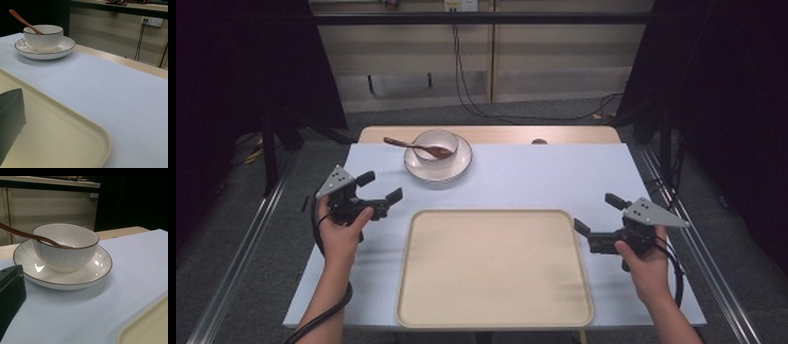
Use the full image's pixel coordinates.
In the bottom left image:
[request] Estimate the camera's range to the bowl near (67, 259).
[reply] 22.7 cm
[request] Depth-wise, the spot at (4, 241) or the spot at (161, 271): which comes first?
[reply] the spot at (161, 271)
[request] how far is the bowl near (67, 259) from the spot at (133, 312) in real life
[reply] 12.6 cm
